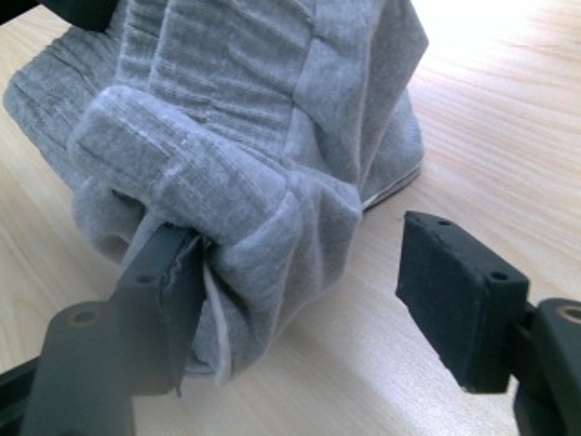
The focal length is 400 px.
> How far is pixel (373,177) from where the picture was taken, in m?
0.203 m or so.
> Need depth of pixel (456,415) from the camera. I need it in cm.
15.0 cm or so.
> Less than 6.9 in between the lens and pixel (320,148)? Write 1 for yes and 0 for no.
1
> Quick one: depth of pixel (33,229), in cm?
I'd say 23.7 cm.
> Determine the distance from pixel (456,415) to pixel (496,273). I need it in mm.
I get 101 mm.
